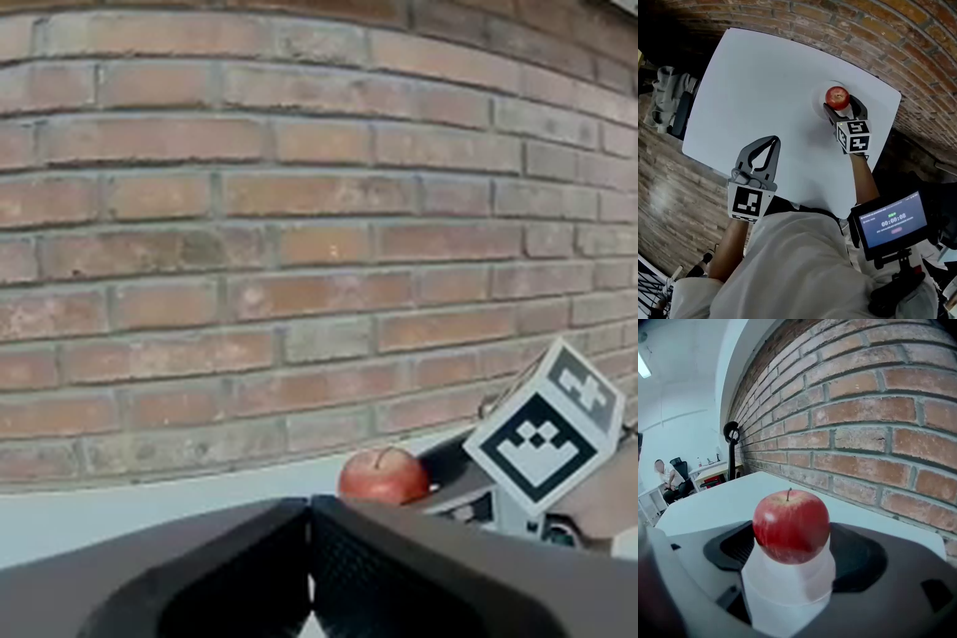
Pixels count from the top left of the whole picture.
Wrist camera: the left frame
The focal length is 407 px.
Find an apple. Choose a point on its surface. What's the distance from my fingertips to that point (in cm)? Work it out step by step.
Where the fingertips would meet: at (336, 500), depth ≈ 11.0 cm
Apple: at (384, 477), depth ≈ 30.8 cm
Forward = object depth − fingertip depth = 30.8 − 11.0 = 19.8 cm
Right of the fingertips ≈ 5.3 cm
Down from the fingertips ≈ 7.7 cm
Total distance = √(forward² + right² + down²) = √(19.8² + 5.3² + 7.7²) = 21.9 cm
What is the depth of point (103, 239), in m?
0.394
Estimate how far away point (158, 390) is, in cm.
44.2
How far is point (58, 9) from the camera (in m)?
0.325
